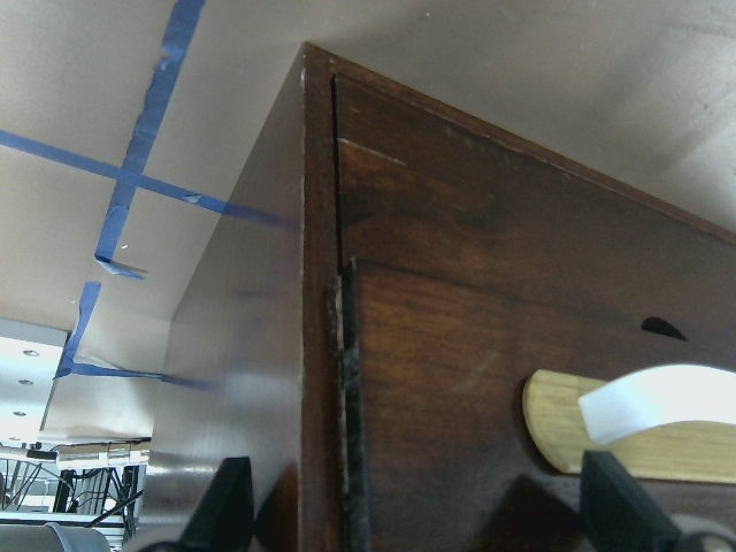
> At what distance from the camera does the handle at (667, 403) appear? Roughly is fine.
165 mm
> How far does pixel (144, 105) lie from the point of view of this shot? Roughly is fine.
237 mm
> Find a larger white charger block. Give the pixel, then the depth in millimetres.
not in the image
> Compute the norm of the vector from pixel (345, 510) to pixel (109, 120). Roughly is fine.
208 mm
